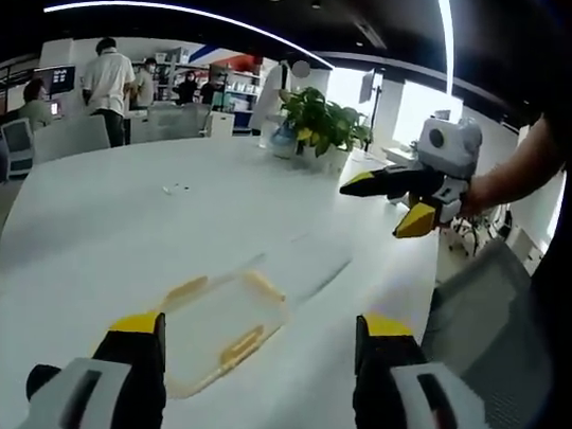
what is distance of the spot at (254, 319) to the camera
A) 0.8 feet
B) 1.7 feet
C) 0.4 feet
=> A
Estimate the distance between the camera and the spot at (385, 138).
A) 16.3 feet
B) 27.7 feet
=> A
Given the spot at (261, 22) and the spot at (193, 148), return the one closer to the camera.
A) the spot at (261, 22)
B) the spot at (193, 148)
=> B
